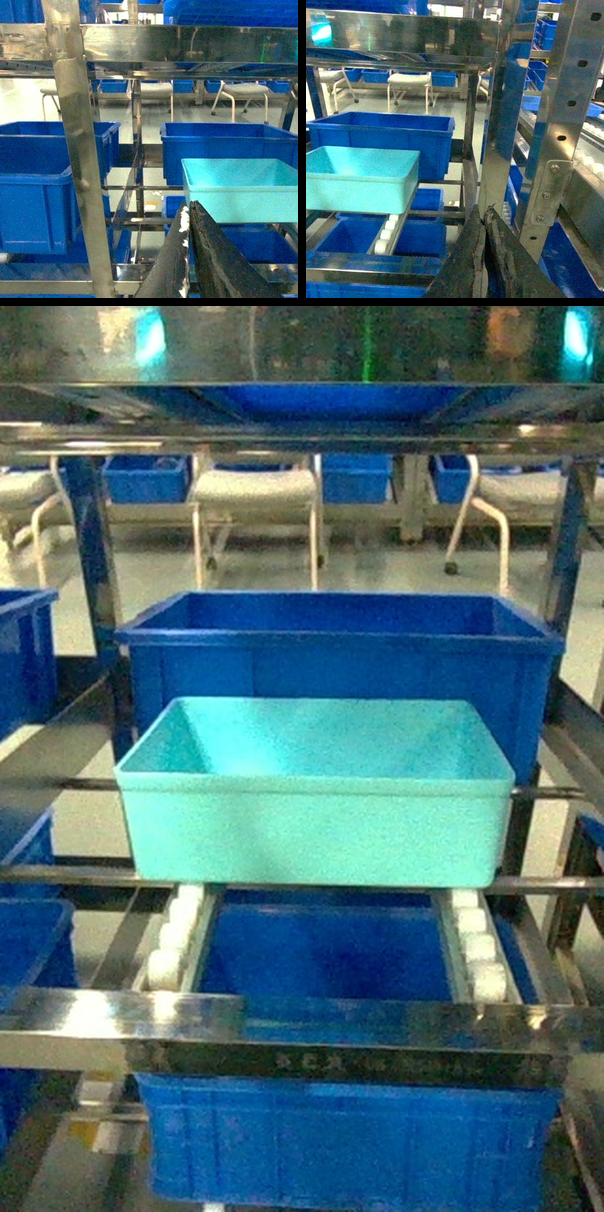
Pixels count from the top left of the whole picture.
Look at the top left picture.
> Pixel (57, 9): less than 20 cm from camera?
No.
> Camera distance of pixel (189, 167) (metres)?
About 0.813 m.
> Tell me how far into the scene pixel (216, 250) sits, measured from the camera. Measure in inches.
About 2.8 in.
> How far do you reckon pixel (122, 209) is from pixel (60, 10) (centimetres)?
About 47.0 cm.
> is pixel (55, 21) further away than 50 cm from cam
No.
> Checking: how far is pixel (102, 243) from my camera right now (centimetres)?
About 40.7 cm.
